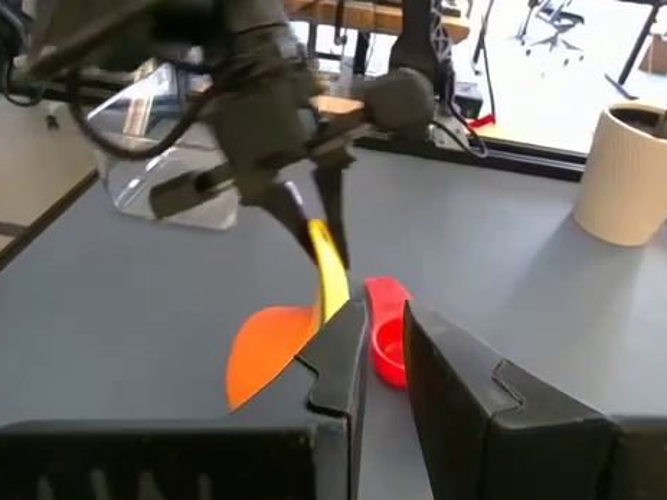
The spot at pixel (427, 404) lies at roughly 8.7 centimetres from the camera.
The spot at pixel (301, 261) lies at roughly 46.2 centimetres from the camera.
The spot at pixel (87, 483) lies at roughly 3.7 centimetres from the camera.
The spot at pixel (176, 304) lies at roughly 40.0 centimetres from the camera.
